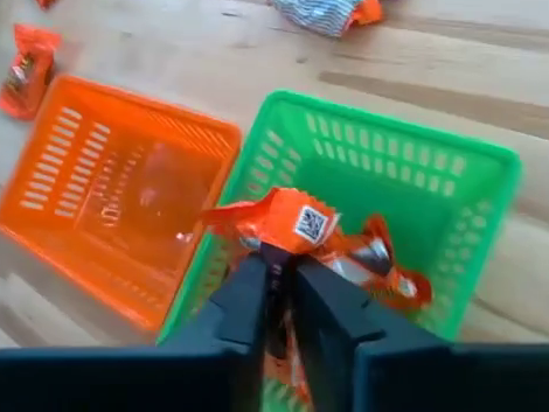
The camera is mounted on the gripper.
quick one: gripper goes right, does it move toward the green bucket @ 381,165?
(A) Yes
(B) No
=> A
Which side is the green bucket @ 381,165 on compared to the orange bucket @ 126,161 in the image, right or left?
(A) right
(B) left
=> A
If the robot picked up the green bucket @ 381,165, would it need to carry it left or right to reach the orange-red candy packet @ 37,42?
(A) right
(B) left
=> B
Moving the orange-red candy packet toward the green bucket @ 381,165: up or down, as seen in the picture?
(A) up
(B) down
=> B
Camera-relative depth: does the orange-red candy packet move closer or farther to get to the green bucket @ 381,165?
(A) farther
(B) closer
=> B
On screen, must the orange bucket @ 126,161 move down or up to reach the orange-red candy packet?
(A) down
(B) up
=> B
